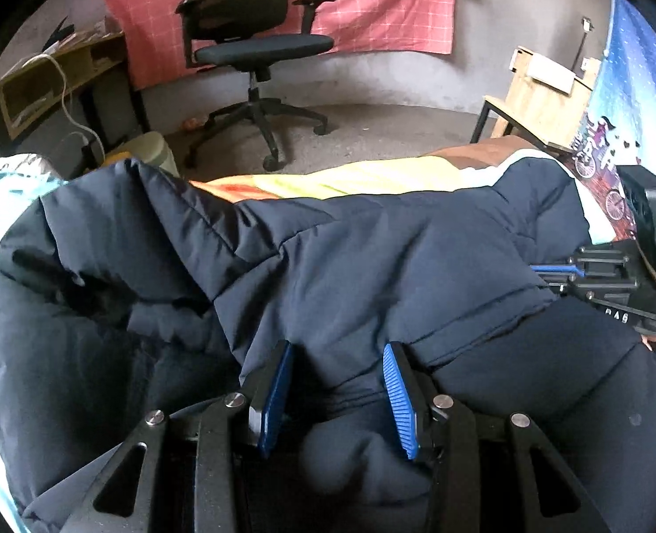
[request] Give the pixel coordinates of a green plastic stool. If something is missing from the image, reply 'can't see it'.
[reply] can't see it
[request] What distance separates point 144,146 from the camera, in inches? No need to be exact.
[reply] 21 in.
[request] Which would the camera see as farther away: point 539,109 or the bed at 356,178? If something is missing from the image, reply 'can't see it'.
[reply] Point 539,109.
[request] Is point 342,66 nearer to the camera than point 216,483, or the other way round?
[reply] Point 216,483.
